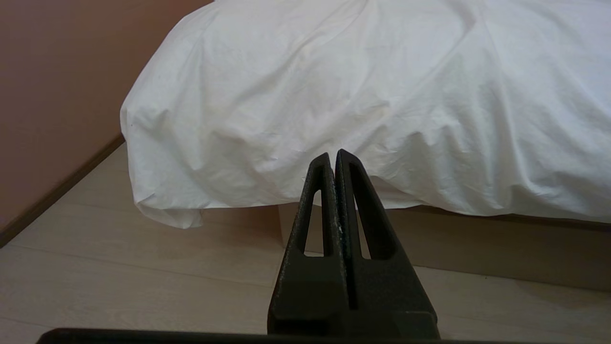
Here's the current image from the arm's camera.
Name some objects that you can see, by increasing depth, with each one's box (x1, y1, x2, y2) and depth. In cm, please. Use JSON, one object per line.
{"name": "white bed sheet", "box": [121, 0, 611, 228], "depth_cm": 45.9}
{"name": "wooden bed", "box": [279, 203, 611, 291], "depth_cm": 73.7}

